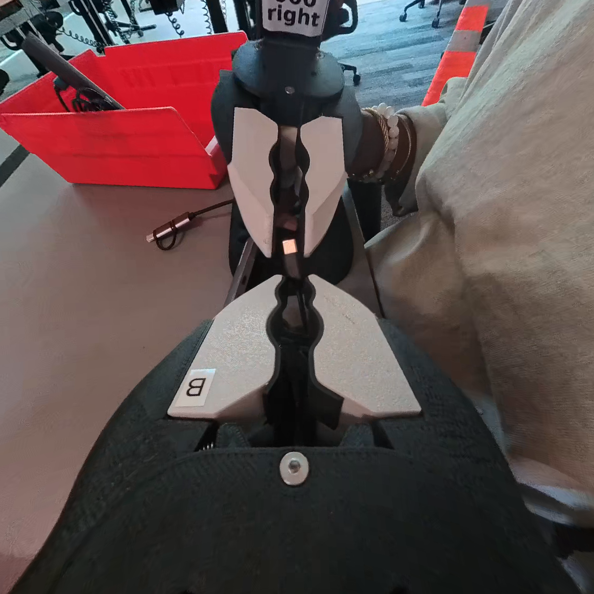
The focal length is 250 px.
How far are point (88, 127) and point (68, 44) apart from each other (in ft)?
15.96

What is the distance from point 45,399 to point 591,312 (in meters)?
0.37

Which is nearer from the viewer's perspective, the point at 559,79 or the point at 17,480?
the point at 559,79

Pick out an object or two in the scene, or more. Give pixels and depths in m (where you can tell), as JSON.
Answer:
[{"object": "table", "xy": [80, 305], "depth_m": 0.265}, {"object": "cable plug", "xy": [290, 257]}]

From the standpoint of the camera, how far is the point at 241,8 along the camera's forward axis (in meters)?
1.90

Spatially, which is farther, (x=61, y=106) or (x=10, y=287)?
(x=61, y=106)

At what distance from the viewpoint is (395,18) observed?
2.59 m

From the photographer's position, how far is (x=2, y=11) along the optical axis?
164.8 centimetres

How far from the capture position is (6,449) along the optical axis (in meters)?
0.20

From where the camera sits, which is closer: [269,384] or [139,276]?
[269,384]

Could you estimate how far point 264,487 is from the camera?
0.153 ft

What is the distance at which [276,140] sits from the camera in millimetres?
146

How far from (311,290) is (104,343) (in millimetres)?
232

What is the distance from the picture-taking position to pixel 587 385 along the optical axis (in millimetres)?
98

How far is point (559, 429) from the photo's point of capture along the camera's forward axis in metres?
0.12

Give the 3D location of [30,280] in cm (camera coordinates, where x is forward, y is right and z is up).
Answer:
(29.5, -31.6, 2.0)

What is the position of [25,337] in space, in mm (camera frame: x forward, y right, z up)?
(253, -276, -41)

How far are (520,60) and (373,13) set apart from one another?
403.0 cm
